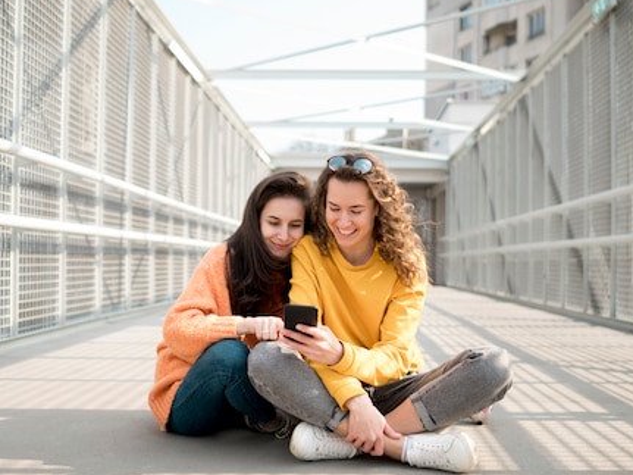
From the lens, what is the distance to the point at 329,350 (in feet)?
6.35

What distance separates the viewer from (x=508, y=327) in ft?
19.6

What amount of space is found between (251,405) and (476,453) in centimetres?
67

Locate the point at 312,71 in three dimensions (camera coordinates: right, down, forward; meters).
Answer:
(-0.06, -2.24, 10.12)

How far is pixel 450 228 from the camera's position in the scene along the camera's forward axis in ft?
56.1

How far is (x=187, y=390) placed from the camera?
2.19m

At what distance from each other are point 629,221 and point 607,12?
1866mm

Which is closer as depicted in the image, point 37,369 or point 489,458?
point 489,458

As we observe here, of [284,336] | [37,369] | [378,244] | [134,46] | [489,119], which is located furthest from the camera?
[489,119]

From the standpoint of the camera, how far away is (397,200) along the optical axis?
232cm

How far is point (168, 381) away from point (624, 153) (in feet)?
16.0

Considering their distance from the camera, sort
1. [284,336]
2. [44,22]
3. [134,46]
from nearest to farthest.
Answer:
[284,336]
[44,22]
[134,46]

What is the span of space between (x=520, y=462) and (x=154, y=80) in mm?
5997

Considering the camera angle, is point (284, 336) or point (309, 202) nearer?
point (284, 336)

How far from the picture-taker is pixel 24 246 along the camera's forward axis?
4356 mm

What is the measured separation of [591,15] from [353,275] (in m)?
5.53

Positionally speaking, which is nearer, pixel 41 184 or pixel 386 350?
pixel 386 350

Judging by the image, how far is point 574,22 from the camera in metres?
7.31

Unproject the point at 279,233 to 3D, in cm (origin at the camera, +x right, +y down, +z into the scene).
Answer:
(-12, -1, 236)

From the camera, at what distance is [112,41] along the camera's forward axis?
19.6 ft

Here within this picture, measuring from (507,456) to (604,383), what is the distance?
1.37 metres

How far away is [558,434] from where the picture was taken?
91.9 inches

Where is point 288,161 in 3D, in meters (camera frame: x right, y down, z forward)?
(-0.65, -1.77, 17.43)
